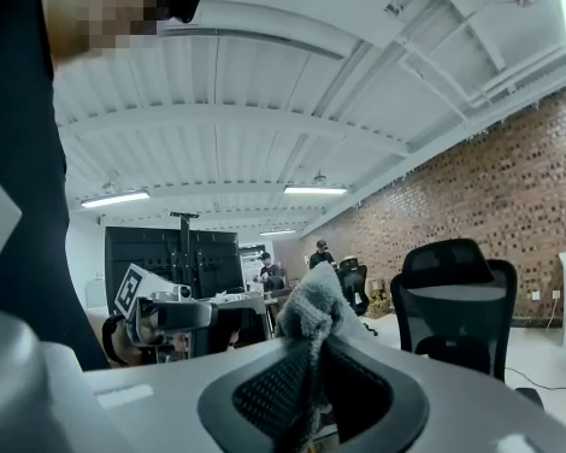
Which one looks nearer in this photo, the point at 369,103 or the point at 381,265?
the point at 369,103

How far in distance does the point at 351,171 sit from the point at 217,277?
9.708ft

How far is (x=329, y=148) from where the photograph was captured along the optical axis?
2655 mm

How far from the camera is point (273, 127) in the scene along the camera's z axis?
1972 mm

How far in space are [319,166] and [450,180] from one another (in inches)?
82.03

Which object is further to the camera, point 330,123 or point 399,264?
point 399,264

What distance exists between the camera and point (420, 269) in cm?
57.6

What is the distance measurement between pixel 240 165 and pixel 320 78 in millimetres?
1784

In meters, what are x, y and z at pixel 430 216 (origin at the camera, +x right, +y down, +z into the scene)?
(2.171, -0.202, 2.172)

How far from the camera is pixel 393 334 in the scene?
6.533ft

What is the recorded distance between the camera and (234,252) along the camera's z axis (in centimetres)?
187.6

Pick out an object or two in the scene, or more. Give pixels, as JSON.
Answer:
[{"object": "grey cloth", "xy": [314, 296]}]

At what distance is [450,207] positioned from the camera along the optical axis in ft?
6.098

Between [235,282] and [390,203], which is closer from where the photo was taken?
[235,282]

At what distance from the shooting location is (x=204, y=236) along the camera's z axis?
1721 mm

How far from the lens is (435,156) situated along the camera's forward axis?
6.656ft

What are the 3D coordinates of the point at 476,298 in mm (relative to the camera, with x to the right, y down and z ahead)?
(672, 244, 390)

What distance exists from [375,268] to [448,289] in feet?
10.257
